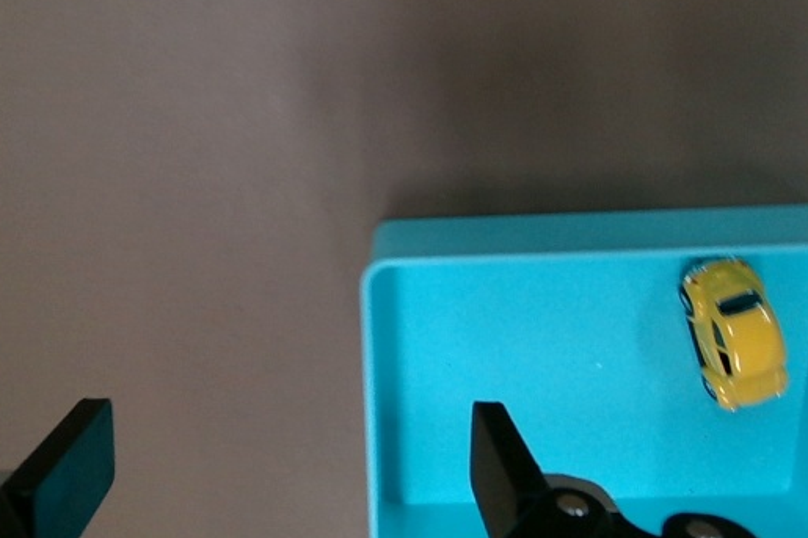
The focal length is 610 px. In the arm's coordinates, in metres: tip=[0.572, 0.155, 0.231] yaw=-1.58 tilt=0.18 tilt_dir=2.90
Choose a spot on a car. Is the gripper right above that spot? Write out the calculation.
Car: pixel (733, 325)
Spot straight below the gripper: (331, 185)
Gap right in the picture ≈ 0.241 m
Gap up in the picture ≈ -0.076 m
Picture right, in the arm's axes = (cos(yaw), sin(yaw)) = (cos(-1.58), sin(-1.58)) = (-0.009, -1.000)
Picture up, in the arm's axes = (-sin(yaw), cos(yaw)) = (1.000, -0.009)
Move = gap right * picture right + gap up * picture up = 0.241 * (-0.009, -1.000) + (-0.076) * (1.000, -0.009) = (-0.078, -0.240) m
Goal = tip + move = (0.572, 0.155) + (-0.078, -0.240) = (0.494, -0.085) m
Length of the move = sqrt((-0.078)^2 + (-0.240)^2) = 0.252 m
Lined up (within 0.02 m)? 0.252 >= 0.02, so no
